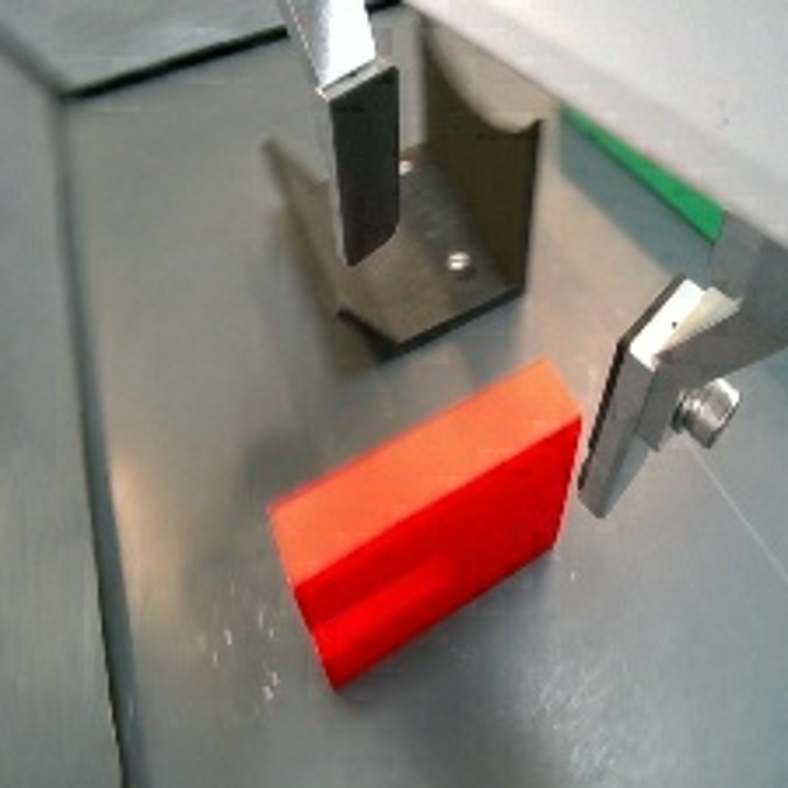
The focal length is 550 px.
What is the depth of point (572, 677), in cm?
20.4
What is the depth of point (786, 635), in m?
0.209
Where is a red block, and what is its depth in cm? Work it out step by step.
Pixel: (376, 551)
Edges: (295, 600), (573, 451)
Apparent size = sqrt((573 - 295)^2 + (600 - 451)^2) = 315 px
Physical size: about 9.8 cm
Distance from the camera = focal length * physical size / apparent size = 550 * 9.8 / 315 = 17.1 cm
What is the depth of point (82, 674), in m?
0.192
